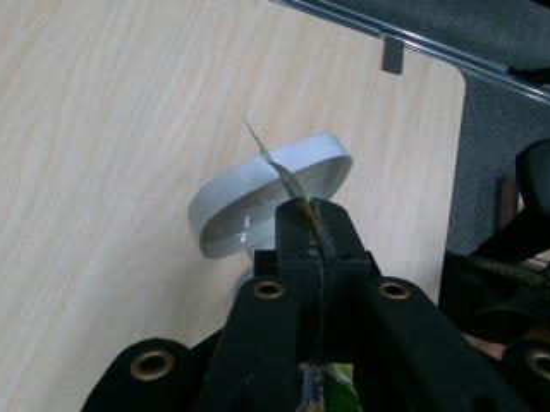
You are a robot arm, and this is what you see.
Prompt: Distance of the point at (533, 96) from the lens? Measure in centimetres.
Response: 125.7

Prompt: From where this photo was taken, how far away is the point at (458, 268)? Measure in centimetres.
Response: 37.3

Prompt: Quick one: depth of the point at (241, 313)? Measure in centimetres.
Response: 6.5

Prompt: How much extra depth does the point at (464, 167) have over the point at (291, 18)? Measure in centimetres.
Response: 74.2

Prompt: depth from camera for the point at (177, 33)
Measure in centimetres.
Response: 36.6

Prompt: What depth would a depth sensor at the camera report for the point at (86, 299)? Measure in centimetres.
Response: 27.7

